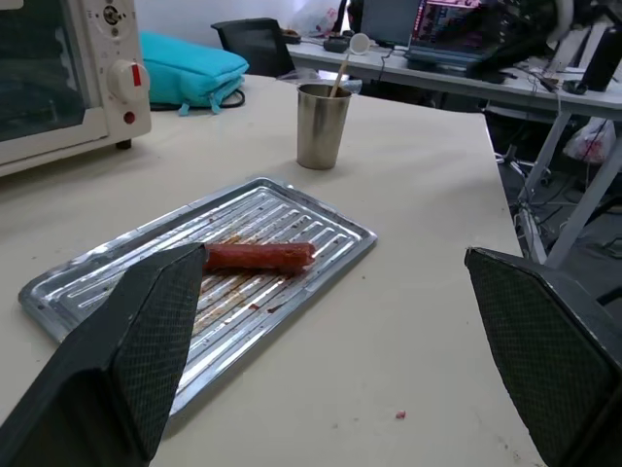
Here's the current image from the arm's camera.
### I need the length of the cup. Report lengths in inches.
3.9 inches.

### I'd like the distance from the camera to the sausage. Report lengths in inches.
11.1 inches.

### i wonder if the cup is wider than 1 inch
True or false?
True.

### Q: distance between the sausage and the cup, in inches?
8.1 inches.

